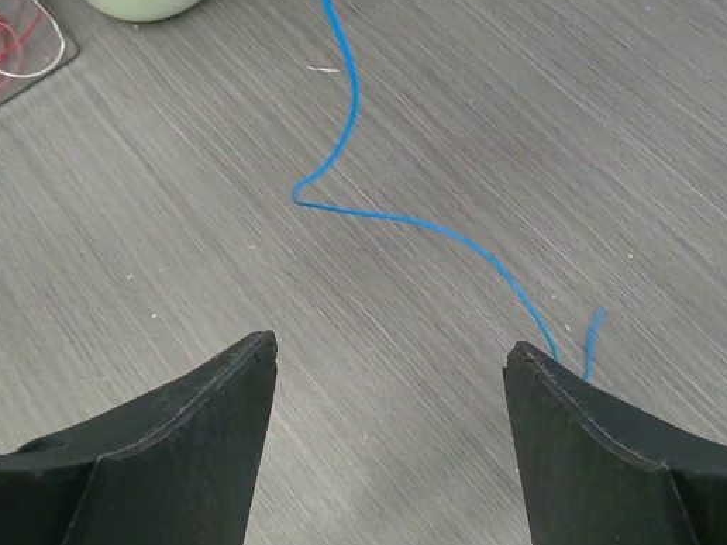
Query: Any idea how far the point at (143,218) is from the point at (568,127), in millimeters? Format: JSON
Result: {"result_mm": 303}
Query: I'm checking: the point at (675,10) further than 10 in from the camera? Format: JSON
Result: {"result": true}
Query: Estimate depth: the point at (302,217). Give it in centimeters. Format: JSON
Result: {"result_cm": 37.9}
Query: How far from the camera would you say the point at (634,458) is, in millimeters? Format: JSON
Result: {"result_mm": 69}
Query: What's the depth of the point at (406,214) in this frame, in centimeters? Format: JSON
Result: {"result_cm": 37.1}
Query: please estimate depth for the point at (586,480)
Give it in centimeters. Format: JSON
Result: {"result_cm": 8.4}
